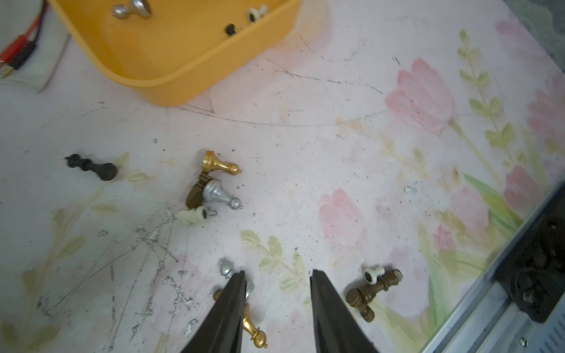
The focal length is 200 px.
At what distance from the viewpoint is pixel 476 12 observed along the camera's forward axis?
1.050ft

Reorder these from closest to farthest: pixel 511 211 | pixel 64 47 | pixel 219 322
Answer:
pixel 219 322 → pixel 64 47 → pixel 511 211

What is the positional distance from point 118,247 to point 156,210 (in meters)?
0.05

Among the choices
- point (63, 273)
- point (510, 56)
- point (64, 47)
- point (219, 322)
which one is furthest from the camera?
point (510, 56)

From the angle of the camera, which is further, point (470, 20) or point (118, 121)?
point (470, 20)

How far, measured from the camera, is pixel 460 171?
27.1 centimetres

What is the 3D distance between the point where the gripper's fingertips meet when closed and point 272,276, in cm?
13.8

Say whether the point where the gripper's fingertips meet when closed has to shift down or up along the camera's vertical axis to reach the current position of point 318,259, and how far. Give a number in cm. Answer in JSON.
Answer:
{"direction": "down", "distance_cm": 4.5}

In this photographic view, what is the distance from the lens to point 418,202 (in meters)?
0.26

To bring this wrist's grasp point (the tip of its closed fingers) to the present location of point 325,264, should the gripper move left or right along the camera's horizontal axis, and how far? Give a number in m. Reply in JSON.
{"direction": "right", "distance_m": 0.054}

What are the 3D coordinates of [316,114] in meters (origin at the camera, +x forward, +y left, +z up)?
(0.258, -0.049, 0.071)

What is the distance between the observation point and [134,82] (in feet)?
0.55

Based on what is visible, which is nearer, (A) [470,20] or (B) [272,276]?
(B) [272,276]

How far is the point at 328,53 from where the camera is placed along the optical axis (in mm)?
274

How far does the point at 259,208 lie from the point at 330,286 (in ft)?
0.51

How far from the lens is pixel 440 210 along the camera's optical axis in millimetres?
259

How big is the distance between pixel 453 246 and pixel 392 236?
84 mm

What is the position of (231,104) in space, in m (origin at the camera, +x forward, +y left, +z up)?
(0.245, 0.059, 0.079)

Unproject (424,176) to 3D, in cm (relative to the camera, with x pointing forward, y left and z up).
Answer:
(26.3, -19.4, -0.5)

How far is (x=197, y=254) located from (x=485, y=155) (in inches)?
15.75

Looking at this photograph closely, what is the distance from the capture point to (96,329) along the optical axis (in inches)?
7.58

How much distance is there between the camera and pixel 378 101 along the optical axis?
0.27m

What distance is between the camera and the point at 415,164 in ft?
0.87

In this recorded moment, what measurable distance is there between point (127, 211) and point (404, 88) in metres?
0.38

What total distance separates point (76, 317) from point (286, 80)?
12.93 inches

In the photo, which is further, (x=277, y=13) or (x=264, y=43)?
(x=264, y=43)

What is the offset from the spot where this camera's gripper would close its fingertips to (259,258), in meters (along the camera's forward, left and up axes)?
(0.127, 0.021, -0.040)
